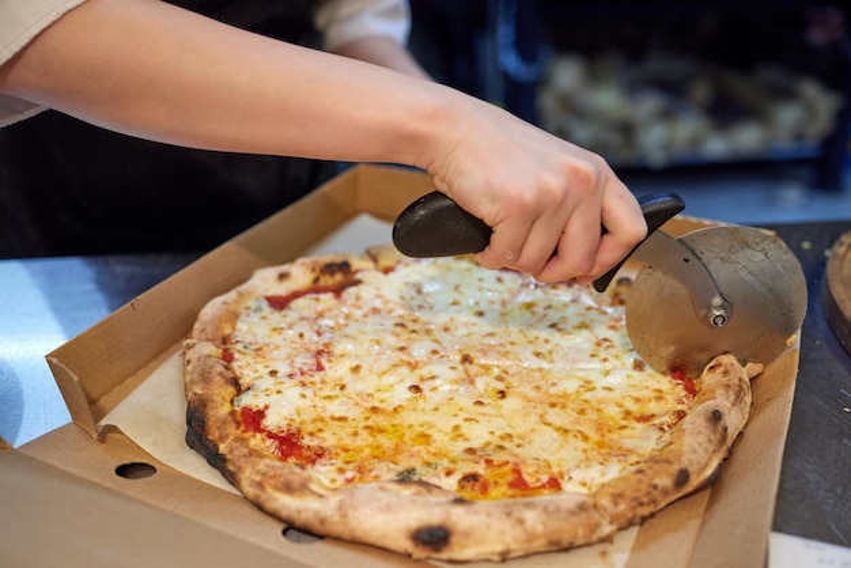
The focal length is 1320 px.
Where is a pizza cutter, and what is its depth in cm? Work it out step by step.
Position in the image: (666, 286)
Opposite edges: (397, 220), (801, 314)
Span in pixels = √((801 − 397)² + (314 − 220)²) = 415 px
Physical span ≈ 23.3 cm
Distance = focal length × physical span ÷ span in pixels = 1320 × 23.3 ÷ 415 = 74.1 cm
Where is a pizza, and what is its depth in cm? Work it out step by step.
Position in the image: (449, 405)
Opposite edges: (188, 377), (734, 438)
Span in pixels = √((734 − 188)² + (438 − 377)²) = 549 px
Physical span ≈ 30.3 cm
Distance = focal length × physical span ÷ span in pixels = 1320 × 30.3 ÷ 549 = 72.9 cm
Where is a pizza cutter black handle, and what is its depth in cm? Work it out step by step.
Position in the image: (472, 233)
Opposite edges: (393, 230), (684, 208)
Span in pixels = √((684 − 393)² + (230 − 208)²) = 292 px
Physical span ≈ 15.1 cm
Distance = focal length × physical span ÷ span in pixels = 1320 × 15.1 ÷ 292 = 68.3 cm
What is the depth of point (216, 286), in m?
0.858
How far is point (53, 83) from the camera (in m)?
0.612
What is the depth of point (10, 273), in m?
0.899
